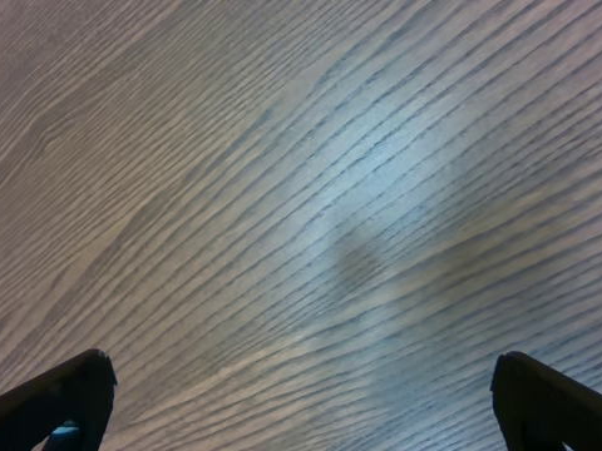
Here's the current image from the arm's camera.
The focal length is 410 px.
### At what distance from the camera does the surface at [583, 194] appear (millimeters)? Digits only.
200

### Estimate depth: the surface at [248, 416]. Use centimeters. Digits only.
26

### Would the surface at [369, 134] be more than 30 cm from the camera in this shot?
no

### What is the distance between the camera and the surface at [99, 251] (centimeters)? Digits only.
29

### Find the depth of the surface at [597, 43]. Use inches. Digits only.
8

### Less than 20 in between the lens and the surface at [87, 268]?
yes

